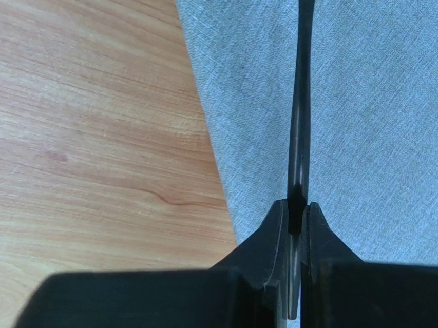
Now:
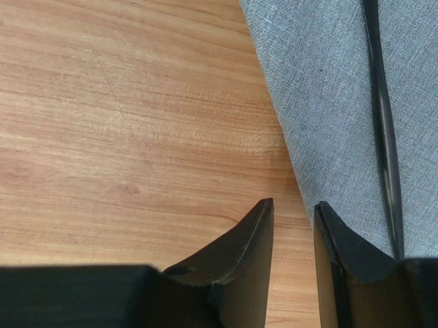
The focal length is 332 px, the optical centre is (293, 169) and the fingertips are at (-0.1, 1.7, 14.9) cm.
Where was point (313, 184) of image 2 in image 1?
[226, 166]
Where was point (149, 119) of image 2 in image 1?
[85, 93]
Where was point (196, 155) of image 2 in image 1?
[128, 131]
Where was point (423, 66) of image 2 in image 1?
[329, 77]
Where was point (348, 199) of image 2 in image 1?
[263, 188]
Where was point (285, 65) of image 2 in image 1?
[206, 57]
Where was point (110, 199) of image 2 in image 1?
[36, 164]
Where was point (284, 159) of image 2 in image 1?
[208, 143]
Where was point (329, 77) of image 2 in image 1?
[251, 75]
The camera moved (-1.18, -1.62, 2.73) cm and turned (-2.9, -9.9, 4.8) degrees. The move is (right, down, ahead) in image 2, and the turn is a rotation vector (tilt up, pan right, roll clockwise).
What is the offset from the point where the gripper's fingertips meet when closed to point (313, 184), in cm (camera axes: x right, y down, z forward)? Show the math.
Match in image 1: (226, 166)
Lens distortion: small
Without the rotation = (226, 166) rotated by (2.9, 9.9, -4.8) degrees = (283, 153)
Parallax in y = 153 - 184 = -31 px
Pixels from centre = 153 - 169 = -16 px
Depth = (focal length · move down - pixels from centre · move ahead) / parallax = (332 · (-1.62) - (-16) · 2.73) / (-31) = (-537.84 - (-43.68)) / (-31) = -494.16 / (-31) = 15.9 cm
Right of the camera = (x - centre x) · depth / focal length = (313 - 293) · 15.9 / 332 = 1.0 cm
Down from the camera = (y - centre y) · depth / focal length = (184 - 169) · 15.9 / 332 = 0.7 cm
Offset = (right, down, depth) - fingertips = (1.0, 0.7, 15.9) - (-0.1, 1.7, 14.9) = (1.1, -1.0, 1.0) cm
Would the fingertips close on that exact spot? maybe
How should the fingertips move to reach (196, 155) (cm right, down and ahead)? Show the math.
Match in image 1: (128, 131)
Lens distortion: small
Without the rotation = (128, 131) rotated by (2.9, 9.9, -4.8) degrees = (191, 128)
Parallax in y = 128 - 155 = -27 px
Pixels from centre = 128 - 169 = -41 px
Depth = (focal length · move down - pixels from centre · move ahead) / parallax = (332 · (-1.62) - (-41) · 2.73) / (-27) = (-537.84 - (-111.93)) / (-27) = -425.91 / (-27) = 15.8 cm
Right of the camera = (x - centre x) · depth / focal length = (196 - 293) · 15.8 / 332 = -4.6 cm
Down from the camera = (y - centre y) · depth / focal length = (155 - 169) · 15.8 / 332 = -0.7 cm
Offset = (right, down, depth) - fingertips = (-4.6, -0.7, 15.8) - (-0.1, 1.7, 14.9) = (-4.5, -2.4, 0.9) cm
Would the fingertips close on that exact spot? no
